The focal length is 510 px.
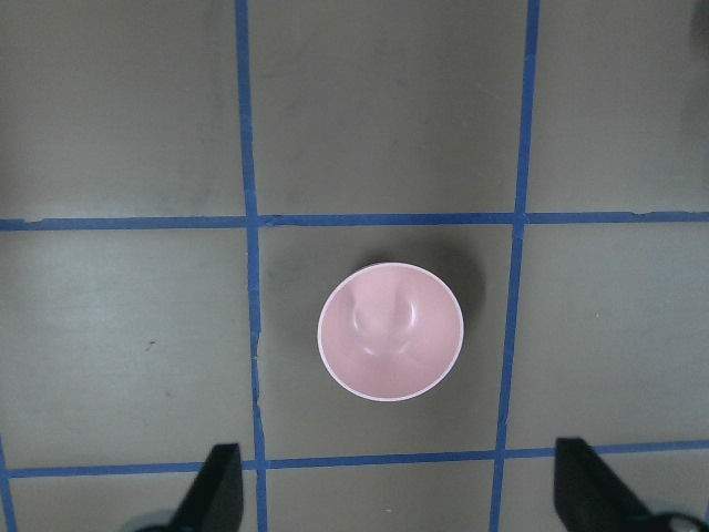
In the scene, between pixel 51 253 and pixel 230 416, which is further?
pixel 230 416

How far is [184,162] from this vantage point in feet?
1.407

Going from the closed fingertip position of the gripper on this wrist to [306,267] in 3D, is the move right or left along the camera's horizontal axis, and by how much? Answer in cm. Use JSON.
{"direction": "left", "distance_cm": 5.6}

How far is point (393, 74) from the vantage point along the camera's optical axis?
0.423 metres

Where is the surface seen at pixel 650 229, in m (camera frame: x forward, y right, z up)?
(0.468, 0.269, 0.034)

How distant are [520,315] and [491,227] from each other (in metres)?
0.089

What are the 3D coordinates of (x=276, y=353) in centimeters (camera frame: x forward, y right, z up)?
(47.4, -7.3, -7.8)

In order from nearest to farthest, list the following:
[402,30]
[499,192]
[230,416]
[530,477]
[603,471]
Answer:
[603,471] → [402,30] → [499,192] → [230,416] → [530,477]

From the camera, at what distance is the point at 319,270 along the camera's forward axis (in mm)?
459

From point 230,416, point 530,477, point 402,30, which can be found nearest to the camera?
point 402,30

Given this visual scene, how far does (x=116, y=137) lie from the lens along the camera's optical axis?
1.382 ft

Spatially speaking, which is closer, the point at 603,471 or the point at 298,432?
the point at 603,471

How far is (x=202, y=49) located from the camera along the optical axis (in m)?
0.410

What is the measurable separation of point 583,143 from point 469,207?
0.112m

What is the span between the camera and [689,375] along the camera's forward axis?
50.5 centimetres

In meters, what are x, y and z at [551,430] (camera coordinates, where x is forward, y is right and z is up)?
(0.510, 0.194, -0.161)

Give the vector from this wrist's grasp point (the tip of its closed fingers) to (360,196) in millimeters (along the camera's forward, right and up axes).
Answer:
(285, -8, 119)

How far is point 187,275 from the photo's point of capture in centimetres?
45.1

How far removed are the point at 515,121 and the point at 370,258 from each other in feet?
0.561

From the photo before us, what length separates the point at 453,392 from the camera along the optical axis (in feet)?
1.623

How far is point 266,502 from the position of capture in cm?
50.9

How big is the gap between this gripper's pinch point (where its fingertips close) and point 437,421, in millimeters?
359

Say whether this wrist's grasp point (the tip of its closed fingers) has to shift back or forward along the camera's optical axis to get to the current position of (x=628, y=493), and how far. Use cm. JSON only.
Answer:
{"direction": "back", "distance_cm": 4.6}

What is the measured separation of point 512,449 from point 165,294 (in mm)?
365

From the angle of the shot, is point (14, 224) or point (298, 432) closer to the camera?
point (14, 224)

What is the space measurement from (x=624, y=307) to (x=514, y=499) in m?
0.223

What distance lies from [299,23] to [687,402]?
1.675 feet
